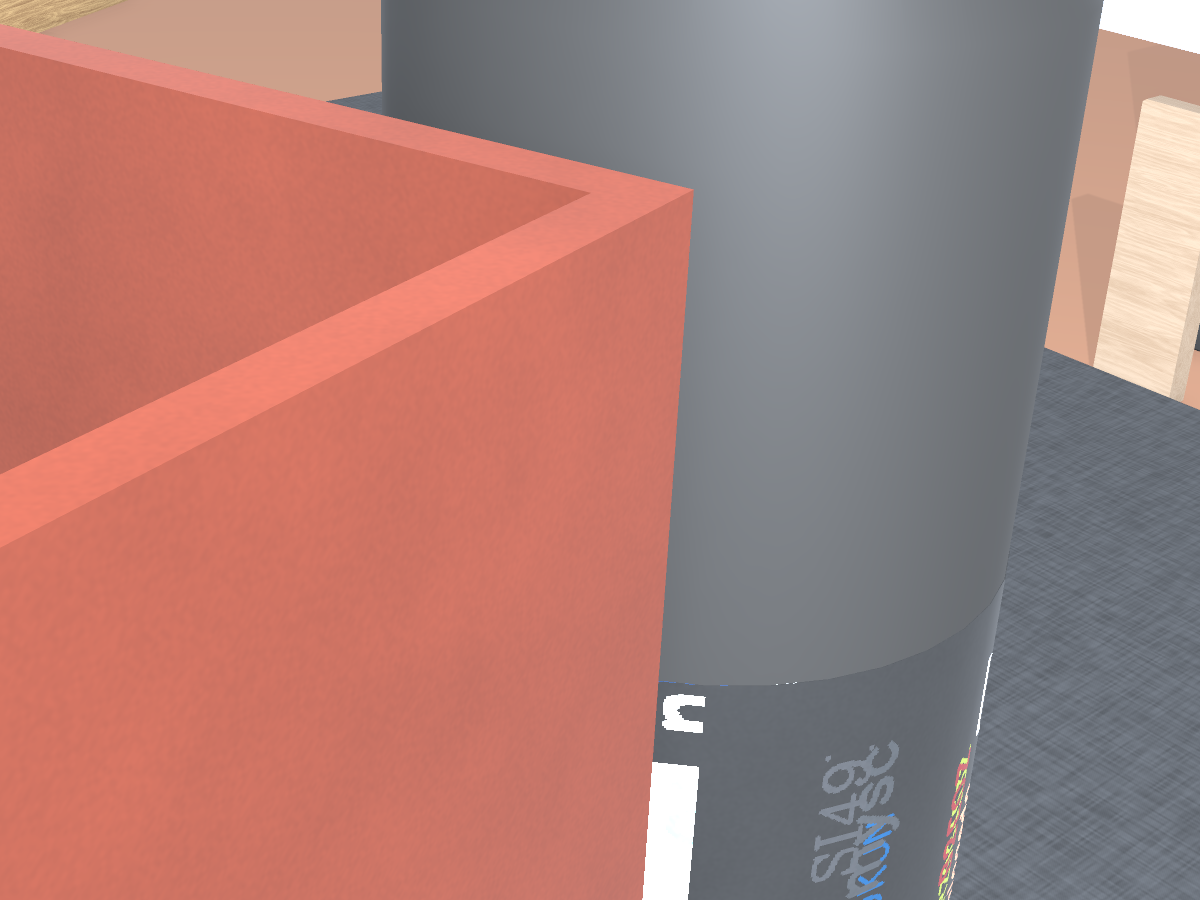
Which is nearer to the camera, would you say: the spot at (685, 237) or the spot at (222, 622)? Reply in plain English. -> Between the spot at (685, 237) and the spot at (222, 622), the one that comes first in depth is the spot at (222, 622).
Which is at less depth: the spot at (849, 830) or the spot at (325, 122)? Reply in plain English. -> Comparing the spot at (849, 830) with the spot at (325, 122), the nearer to the camera is the spot at (325, 122).
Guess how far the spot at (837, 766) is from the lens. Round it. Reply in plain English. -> The distance between the lens and the spot at (837, 766) is 23 cm.
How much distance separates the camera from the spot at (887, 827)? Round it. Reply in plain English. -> The camera's distance to the spot at (887, 827) comes out to 24 cm.
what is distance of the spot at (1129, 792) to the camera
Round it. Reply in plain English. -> Seen from the camera, the spot at (1129, 792) lies at a depth of 46 cm.
